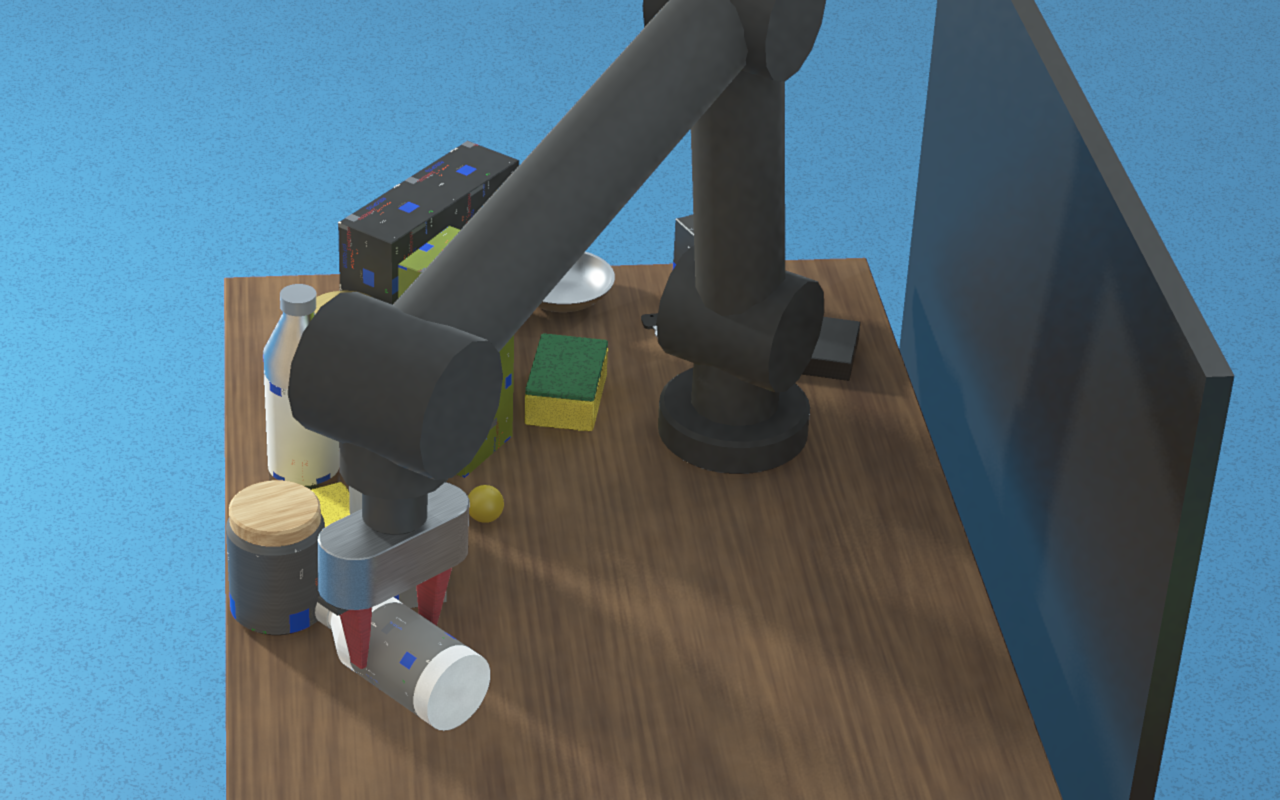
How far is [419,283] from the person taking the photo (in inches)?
78.26

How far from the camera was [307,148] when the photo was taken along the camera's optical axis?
4.395m

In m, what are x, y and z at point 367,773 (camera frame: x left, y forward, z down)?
(0.206, 2.133, 0.283)

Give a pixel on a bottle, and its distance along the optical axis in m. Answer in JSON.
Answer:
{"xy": [417, 664], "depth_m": 2.032}

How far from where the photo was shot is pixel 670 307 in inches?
95.72

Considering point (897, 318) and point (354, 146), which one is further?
point (354, 146)

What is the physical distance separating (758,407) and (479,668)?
511 millimetres

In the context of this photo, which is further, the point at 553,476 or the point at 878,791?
the point at 553,476

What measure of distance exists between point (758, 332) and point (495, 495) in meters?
0.263

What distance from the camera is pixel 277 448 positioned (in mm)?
2396

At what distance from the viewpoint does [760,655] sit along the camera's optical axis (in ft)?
7.441

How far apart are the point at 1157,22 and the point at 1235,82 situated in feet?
0.775

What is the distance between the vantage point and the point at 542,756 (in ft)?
7.077

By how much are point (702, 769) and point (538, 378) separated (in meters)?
0.494

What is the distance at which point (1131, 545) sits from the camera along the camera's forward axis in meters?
2.098

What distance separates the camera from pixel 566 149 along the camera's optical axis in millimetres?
2070

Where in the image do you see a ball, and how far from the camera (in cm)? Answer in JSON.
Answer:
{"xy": [485, 503], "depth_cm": 238.1}

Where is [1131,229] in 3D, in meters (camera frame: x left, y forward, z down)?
(-0.362, 2.073, -0.126)

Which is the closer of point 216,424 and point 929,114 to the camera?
point 929,114
